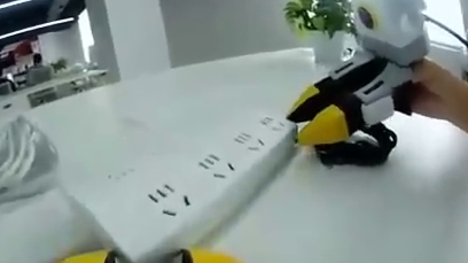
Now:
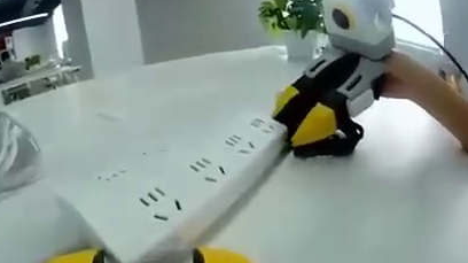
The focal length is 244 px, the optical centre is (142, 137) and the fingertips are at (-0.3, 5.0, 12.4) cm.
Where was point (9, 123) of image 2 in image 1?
[29, 128]
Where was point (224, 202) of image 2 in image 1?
[232, 198]
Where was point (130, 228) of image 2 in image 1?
[139, 225]
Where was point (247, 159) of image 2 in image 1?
[256, 155]
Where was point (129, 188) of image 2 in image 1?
[138, 186]
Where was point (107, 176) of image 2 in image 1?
[117, 175]
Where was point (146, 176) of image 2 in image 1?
[156, 174]
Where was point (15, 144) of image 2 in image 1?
[32, 149]
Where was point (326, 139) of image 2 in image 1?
[341, 144]
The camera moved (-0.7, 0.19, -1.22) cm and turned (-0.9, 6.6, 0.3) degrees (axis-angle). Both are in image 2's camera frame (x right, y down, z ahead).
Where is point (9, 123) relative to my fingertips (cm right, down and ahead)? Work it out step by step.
In image 1: (29, 128)
Lens distortion: too large to triangulate
Depth: about 28.0 cm
Right of the camera: about -17.2 cm
Down from the camera: about -1.8 cm
Offset = (right, down, depth) - fingertips = (-17.2, -1.8, 28.0) - (-0.3, 5.0, 12.4) = (-16.9, -6.8, 15.6) cm
Would the fingertips close on that exact spot? no
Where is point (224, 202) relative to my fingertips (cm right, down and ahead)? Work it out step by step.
In image 1: (232, 198)
Lens distortion: too large to triangulate
Depth: about 13.9 cm
Right of the camera: about 5.0 cm
Down from the camera: about 4.0 cm
Offset = (right, down, depth) - fingertips = (5.0, 4.0, 13.9) - (-0.3, 5.0, 12.4) = (5.3, -1.0, 1.5) cm
Would the fingertips close on that exact spot? no
